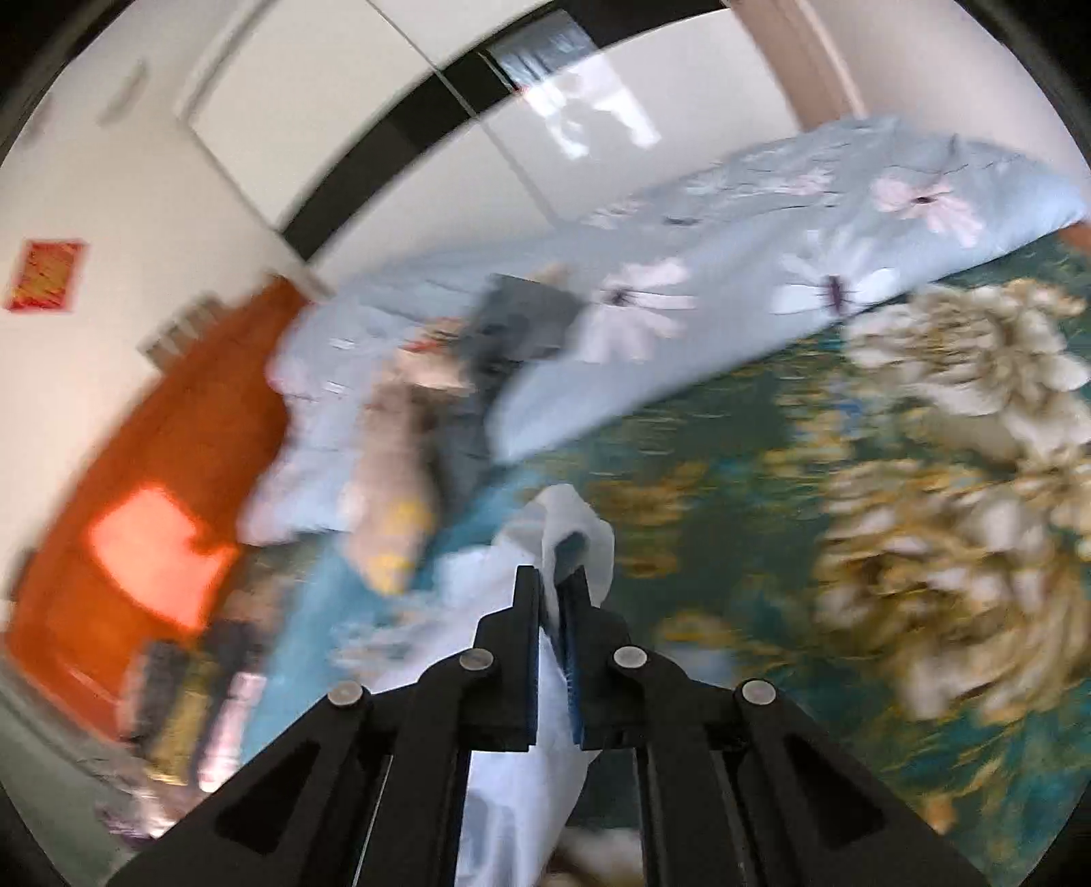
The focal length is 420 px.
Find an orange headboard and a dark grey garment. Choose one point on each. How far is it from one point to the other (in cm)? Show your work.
Orange headboard: pixel (202, 435), depth ≈ 96.3 cm
Dark grey garment: pixel (520, 321), depth ≈ 50.3 cm
Offset across the image ≈ 101.8 cm
Depth offset = 96.3 - 50.3 = 46.0 cm
Distance = √(offset across the image² + depth offset²) = √(101.8² + 46.0²) = 111.7 cm
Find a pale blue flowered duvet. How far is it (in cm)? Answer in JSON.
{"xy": [699, 275], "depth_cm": 40.7}
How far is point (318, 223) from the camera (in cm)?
142.5
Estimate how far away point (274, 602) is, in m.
0.632
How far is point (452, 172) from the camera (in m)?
1.260
